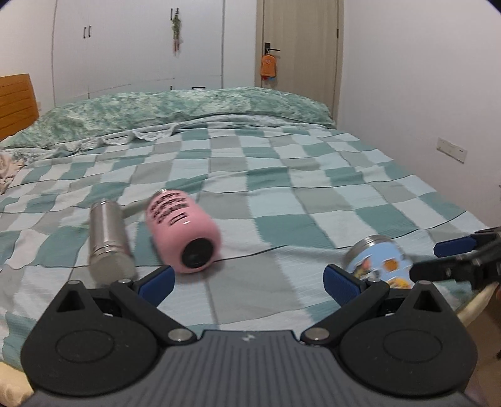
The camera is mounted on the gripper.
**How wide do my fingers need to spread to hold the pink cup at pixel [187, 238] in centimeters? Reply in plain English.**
I'd put it at 7.8 centimetres.

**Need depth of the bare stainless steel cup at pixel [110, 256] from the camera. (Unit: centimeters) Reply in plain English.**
Estimated at 23.8 centimetres.

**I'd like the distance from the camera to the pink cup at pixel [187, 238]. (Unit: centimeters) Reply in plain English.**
Somewhere near 25.9 centimetres.

